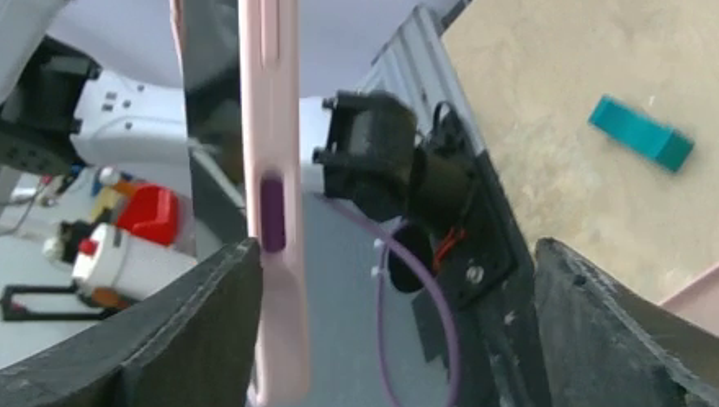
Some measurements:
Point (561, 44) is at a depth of 0.603 metres.
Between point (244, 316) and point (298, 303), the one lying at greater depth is point (298, 303).
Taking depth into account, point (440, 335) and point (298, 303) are 0.454 metres apart.
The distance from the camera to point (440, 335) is 0.594 metres.
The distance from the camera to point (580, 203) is 0.525 metres.
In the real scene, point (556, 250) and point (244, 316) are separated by 0.058 metres, point to point.
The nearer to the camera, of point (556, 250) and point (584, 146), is point (556, 250).
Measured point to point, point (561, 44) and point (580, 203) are 0.159 metres apart.
